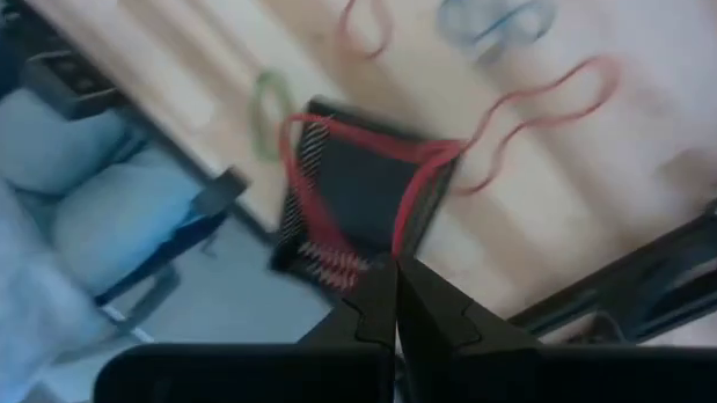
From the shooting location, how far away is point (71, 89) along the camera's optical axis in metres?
0.29

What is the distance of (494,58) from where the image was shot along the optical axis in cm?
27.8

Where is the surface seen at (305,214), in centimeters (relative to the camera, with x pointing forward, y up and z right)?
(33.2, -1.2, -4.7)

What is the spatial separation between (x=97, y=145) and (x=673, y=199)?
808mm

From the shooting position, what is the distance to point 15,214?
65.4 cm

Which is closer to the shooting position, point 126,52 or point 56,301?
point 126,52

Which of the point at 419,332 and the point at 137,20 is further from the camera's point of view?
the point at 137,20

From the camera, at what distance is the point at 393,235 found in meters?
0.34

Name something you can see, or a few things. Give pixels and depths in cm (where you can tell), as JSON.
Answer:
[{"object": "red band", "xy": [370, 143]}, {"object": "bin", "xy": [364, 200], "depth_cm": 33.1}]

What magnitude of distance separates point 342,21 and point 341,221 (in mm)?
165

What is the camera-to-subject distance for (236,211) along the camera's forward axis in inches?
14.36

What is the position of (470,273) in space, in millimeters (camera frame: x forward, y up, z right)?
(357, -69, 107)

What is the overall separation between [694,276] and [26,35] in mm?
572

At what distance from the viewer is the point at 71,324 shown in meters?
0.68

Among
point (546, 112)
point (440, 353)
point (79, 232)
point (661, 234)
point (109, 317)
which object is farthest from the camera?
point (109, 317)

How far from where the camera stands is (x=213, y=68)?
0.31 meters

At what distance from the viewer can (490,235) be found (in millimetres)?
338

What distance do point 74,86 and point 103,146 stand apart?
448mm
